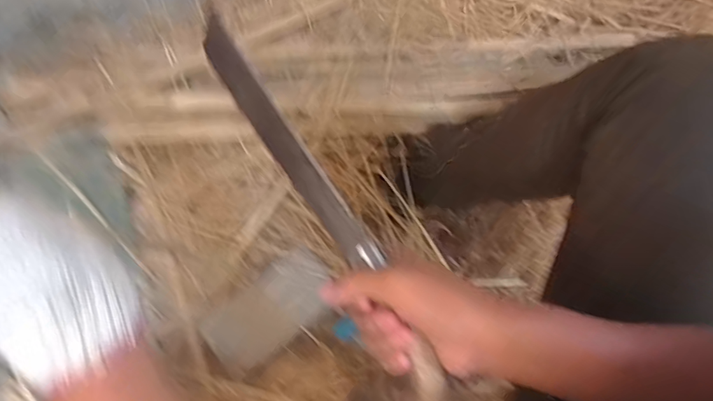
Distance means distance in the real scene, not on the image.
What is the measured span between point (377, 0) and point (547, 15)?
10.76 inches

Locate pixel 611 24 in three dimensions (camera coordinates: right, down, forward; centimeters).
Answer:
(37.9, -26.3, 74.3)

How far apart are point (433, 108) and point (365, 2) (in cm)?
24.8

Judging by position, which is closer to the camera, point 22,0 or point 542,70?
point 542,70

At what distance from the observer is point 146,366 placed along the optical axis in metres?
0.228

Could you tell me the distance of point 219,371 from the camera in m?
0.698

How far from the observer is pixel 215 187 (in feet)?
2.686

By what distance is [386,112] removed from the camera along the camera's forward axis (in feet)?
2.476

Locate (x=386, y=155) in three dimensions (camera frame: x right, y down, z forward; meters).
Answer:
(0.043, -0.065, 0.700)

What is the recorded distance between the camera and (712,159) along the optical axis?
418 millimetres

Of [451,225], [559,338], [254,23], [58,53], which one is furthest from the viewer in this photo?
[58,53]

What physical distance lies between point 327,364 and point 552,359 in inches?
17.55

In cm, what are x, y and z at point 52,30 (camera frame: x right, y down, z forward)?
(-62.9, -35.2, 95.2)

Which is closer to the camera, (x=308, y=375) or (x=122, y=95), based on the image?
(x=308, y=375)

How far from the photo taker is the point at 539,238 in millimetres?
711

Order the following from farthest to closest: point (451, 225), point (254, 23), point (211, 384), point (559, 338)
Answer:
point (254, 23) > point (451, 225) > point (211, 384) > point (559, 338)

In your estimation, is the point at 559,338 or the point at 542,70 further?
the point at 542,70

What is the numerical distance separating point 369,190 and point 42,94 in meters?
0.675

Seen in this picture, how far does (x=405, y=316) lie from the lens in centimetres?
33.9

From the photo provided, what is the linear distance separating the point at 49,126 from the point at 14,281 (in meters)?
0.815

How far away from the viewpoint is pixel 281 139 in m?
0.399

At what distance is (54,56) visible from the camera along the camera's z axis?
3.245 feet

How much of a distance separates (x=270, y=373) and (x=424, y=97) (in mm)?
489
